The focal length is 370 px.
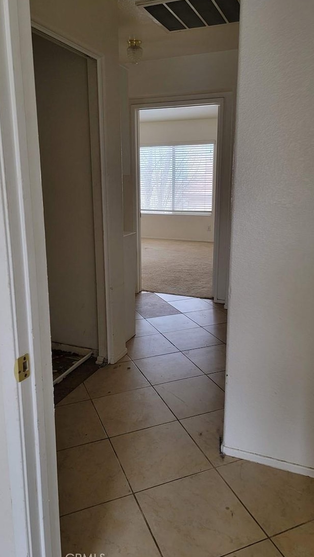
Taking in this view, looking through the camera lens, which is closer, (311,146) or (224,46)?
(311,146)

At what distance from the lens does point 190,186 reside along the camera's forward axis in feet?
25.8

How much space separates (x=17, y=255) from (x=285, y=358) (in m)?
1.26

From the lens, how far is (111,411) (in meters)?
2.14

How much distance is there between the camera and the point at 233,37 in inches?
121

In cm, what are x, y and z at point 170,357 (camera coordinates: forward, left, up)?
(279, -10, -60)

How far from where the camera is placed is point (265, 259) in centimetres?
157

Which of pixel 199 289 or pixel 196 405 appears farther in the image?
pixel 199 289

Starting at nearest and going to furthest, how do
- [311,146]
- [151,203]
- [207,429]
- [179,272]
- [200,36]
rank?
[311,146], [207,429], [200,36], [179,272], [151,203]

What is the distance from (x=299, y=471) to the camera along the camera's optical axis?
66.3 inches

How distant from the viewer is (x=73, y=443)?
187 cm

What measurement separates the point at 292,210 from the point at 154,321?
7.40ft

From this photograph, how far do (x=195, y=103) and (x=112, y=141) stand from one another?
1.63 meters

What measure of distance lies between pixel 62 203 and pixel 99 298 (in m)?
0.73

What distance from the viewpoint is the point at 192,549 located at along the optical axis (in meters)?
1.34

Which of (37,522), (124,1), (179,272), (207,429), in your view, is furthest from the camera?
(179,272)

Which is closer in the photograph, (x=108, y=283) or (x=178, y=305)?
(x=108, y=283)

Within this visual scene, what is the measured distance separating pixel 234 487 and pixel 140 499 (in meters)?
0.41

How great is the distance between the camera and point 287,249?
1.52m

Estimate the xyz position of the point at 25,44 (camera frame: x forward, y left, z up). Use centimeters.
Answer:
(75, 27, 48)

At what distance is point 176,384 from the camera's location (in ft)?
7.95

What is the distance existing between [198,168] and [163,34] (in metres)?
4.76

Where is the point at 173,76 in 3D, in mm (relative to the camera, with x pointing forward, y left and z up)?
(3610, -166, 1993)
